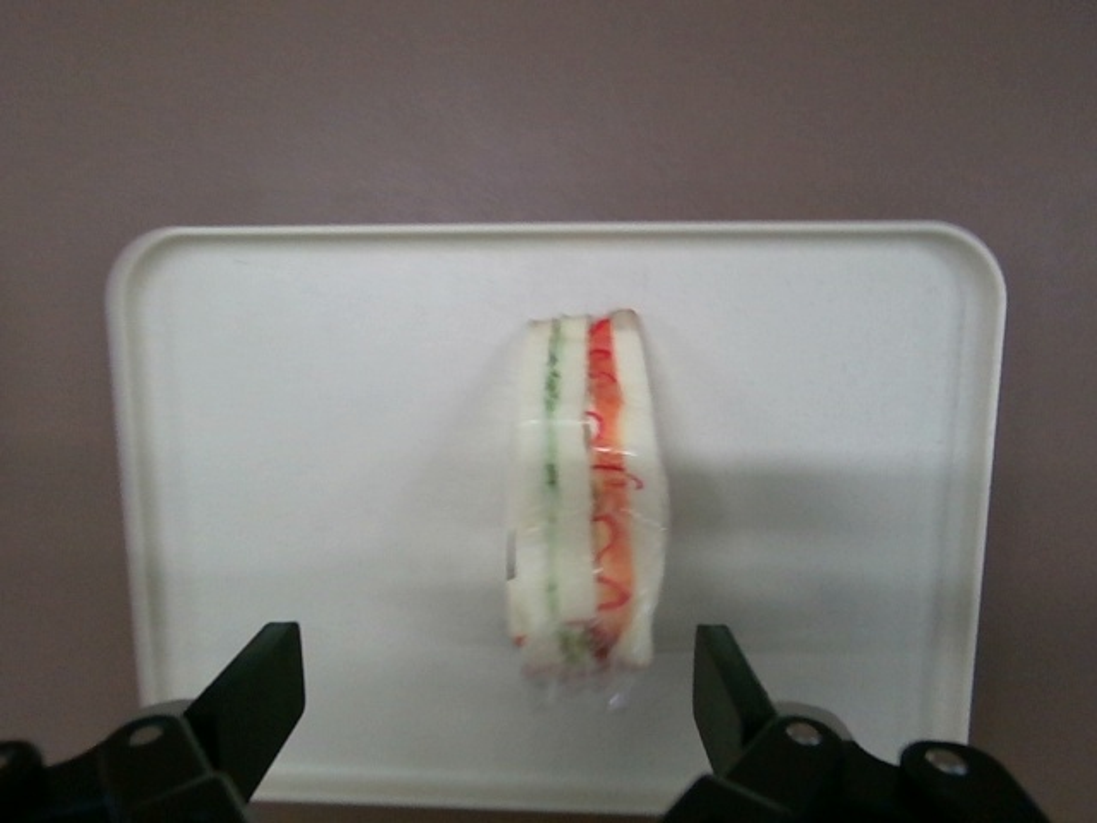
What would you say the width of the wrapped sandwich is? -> Roughly 2.1 inches
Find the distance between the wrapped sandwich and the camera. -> Roughly 8.7 inches
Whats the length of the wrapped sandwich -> Roughly 5.5 inches
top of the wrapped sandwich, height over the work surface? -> Roughly 3.2 inches
